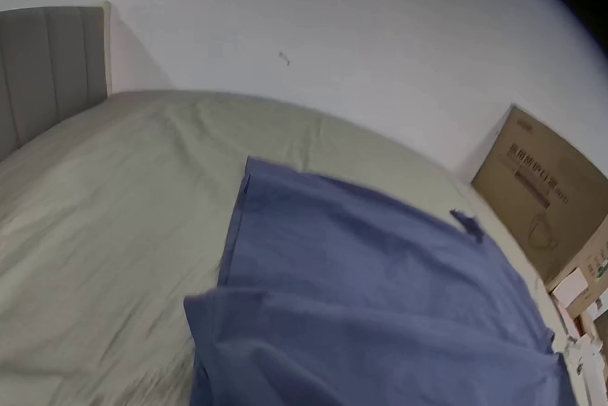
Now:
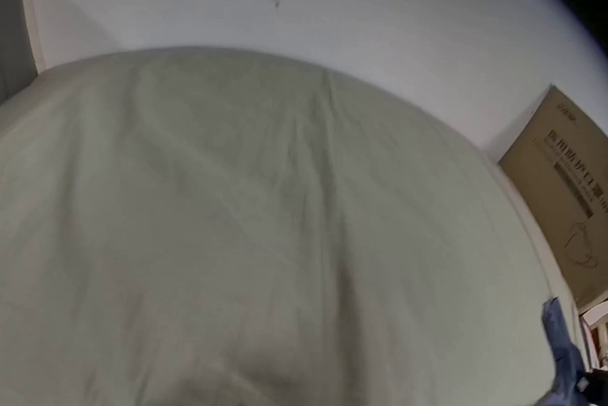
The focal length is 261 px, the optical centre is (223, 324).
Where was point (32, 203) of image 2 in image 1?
[162, 148]
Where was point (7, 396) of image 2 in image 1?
[162, 194]
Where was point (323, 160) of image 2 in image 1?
[310, 154]
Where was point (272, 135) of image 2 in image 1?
[283, 143]
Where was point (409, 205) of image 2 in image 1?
[359, 176]
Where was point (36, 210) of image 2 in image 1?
[167, 150]
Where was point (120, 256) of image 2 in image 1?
[218, 167]
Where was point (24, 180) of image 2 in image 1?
[151, 141]
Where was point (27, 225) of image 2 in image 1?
[163, 154]
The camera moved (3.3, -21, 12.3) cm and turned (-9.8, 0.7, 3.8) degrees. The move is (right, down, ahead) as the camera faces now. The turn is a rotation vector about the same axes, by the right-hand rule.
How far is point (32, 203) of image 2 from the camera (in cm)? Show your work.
In image 1: (162, 148)
Lens distortion: too large to triangulate
Estimated depth: about 14.9 cm
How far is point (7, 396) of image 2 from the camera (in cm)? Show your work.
In image 1: (162, 194)
Lens distortion: too large to triangulate
Estimated depth: about 10.1 cm
